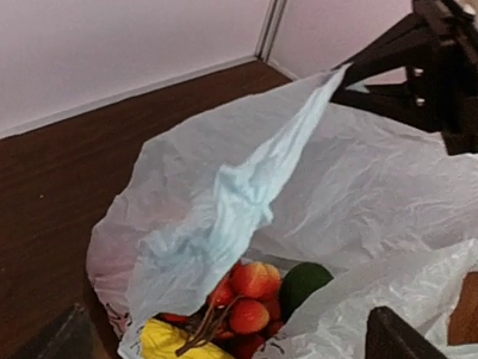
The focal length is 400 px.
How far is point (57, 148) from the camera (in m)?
0.567
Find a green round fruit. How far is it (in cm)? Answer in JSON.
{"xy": [308, 277], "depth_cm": 38.6}
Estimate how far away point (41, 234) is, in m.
0.445
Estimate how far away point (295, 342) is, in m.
0.291
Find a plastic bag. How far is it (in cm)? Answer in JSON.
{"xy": [335, 209], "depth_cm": 37.8}
